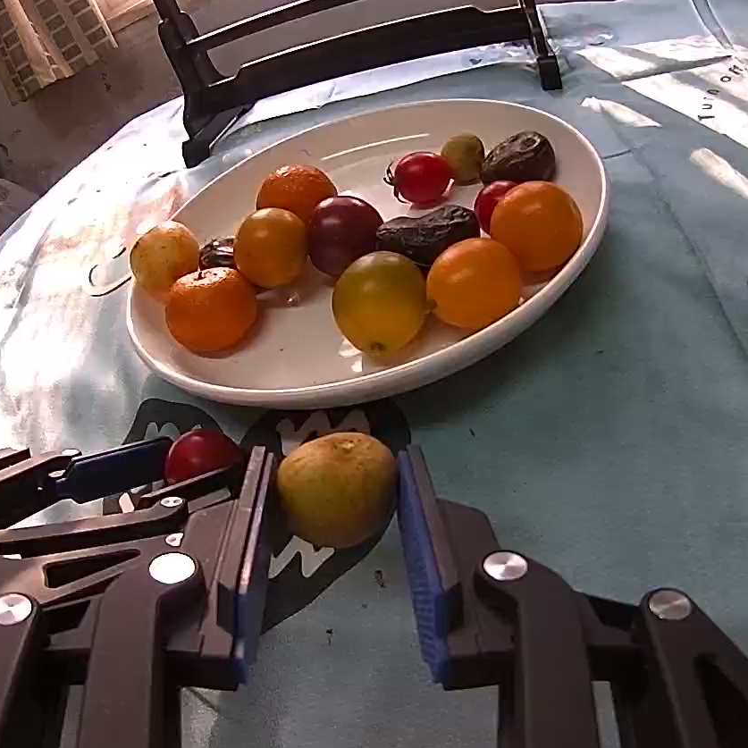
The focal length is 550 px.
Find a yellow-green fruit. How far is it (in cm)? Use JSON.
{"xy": [340, 482], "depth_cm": 11.1}
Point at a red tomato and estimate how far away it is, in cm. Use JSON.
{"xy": [201, 449], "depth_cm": 20.2}
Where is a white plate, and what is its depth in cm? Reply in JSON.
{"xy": [295, 360], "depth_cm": 24.5}
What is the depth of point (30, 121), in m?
1.339
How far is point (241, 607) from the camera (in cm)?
7.2
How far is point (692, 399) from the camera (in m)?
0.167
